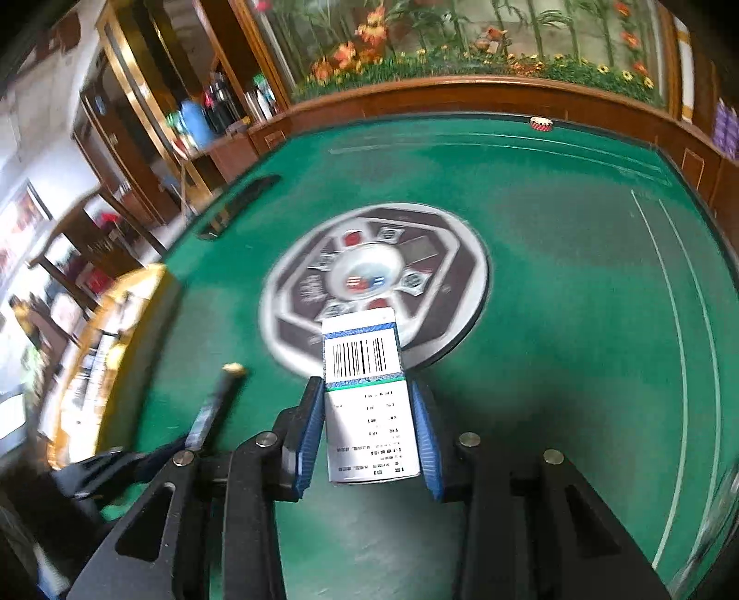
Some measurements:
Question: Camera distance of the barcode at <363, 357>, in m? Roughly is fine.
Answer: approx. 0.12 meters

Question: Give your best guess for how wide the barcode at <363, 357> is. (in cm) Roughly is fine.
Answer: approx. 2 centimeters

